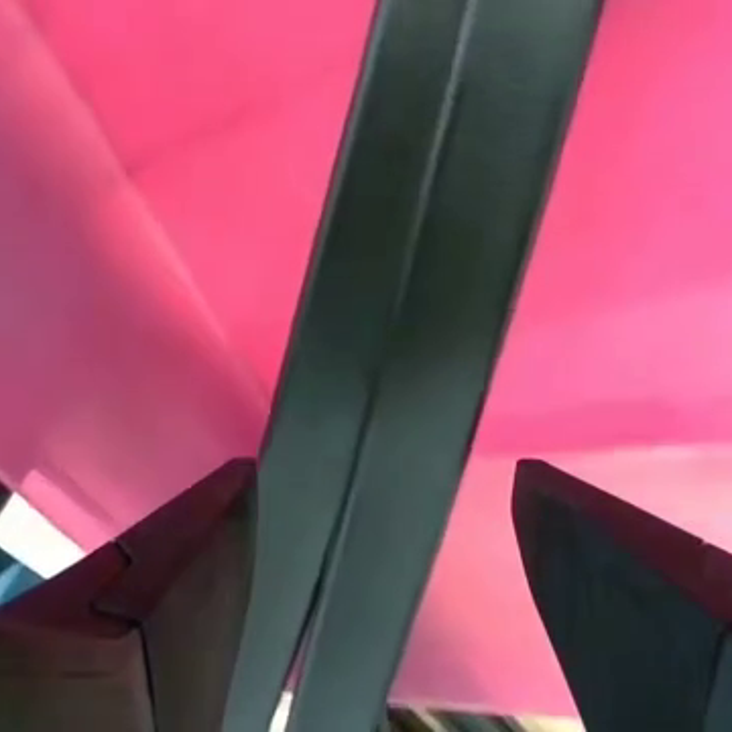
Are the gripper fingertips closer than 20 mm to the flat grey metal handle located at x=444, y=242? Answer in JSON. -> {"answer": false}
